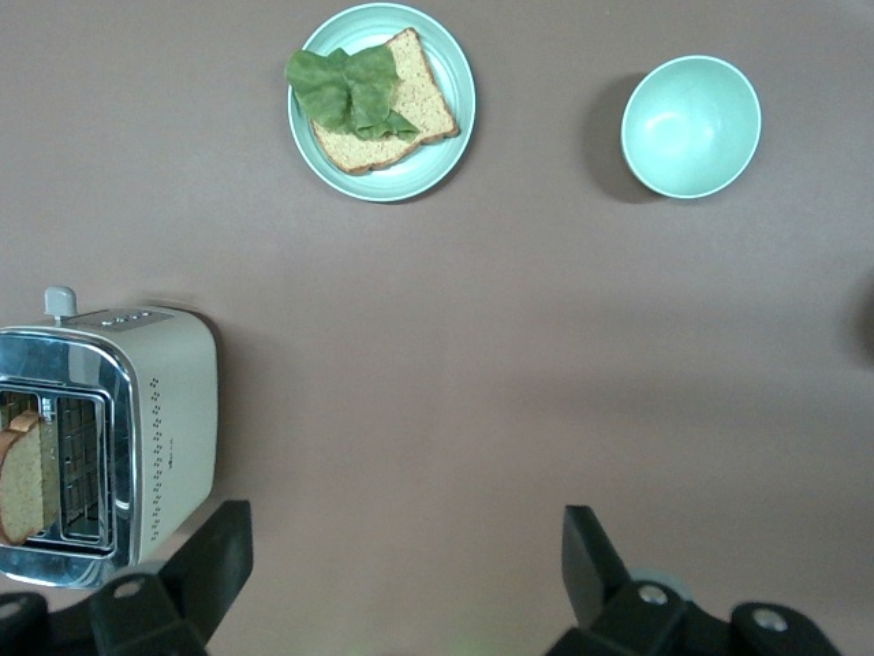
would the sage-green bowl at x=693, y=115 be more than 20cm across nope
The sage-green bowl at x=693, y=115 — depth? 55.4cm
